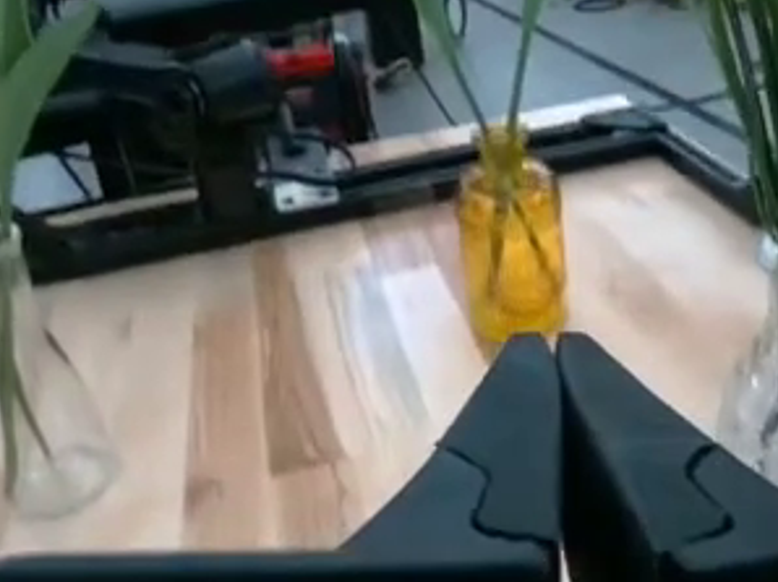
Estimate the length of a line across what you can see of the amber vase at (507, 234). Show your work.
Physical size ≈ 6.2 cm
Edge pixels: (460, 239), (561, 229)
Size in pixels = sqrt((561 - 460)^2 + (239 - 229)^2) = 101 px
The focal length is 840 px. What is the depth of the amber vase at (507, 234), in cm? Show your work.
Depth = focal length * physical size / size in pixels = 840 * 6.2 / 101 = 51.6 cm
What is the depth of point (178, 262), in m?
0.692
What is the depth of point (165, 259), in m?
0.698
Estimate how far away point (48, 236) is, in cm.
65.6
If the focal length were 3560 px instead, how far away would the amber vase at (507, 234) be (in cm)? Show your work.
Depth = focal length * physical size / size in pixels = 3560 * 6.2 / 101 = 218.5 cm
